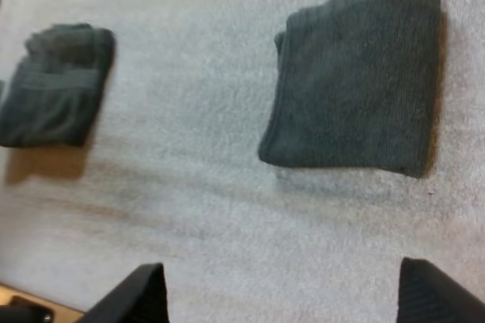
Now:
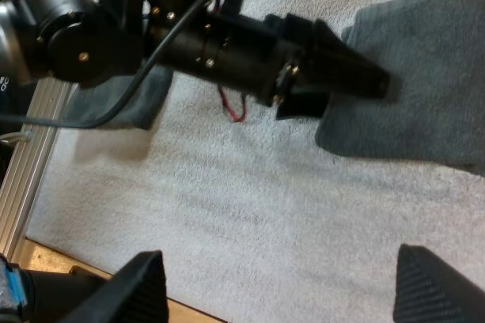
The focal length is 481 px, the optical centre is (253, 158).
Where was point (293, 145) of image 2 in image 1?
[234, 156]
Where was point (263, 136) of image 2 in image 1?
[203, 148]
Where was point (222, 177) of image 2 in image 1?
[164, 193]
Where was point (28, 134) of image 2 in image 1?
out of view
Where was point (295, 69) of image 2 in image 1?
moved
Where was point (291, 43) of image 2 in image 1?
moved
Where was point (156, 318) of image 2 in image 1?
on the gripper
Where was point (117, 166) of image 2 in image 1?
[51, 187]
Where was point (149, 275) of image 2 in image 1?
on the gripper
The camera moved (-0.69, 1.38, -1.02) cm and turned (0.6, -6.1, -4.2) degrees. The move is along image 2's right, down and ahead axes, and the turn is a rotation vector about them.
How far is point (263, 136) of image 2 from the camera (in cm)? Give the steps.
In image 1: (203, 148)
Lens distortion: small
Corrected for the turn = (203, 148) rotated by (-0.6, 6.1, 4.2) degrees = (255, 151)
Disparity in y = 151 - 136 = 15 px
Pixels from centre = 151 - 158 = -7 px
Depth = (focal length * move down - pixels from centre * move ahead) / disparity = (481 * 1.38 - (-7) * (-1.02)) / 15 = (663.78 - 7.14) / 15 = 656.64 / 15 = 43.8 cm
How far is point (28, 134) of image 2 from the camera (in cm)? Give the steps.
In image 1: out of view, so can't triangulate
Depth by eye ~ 71.4 cm
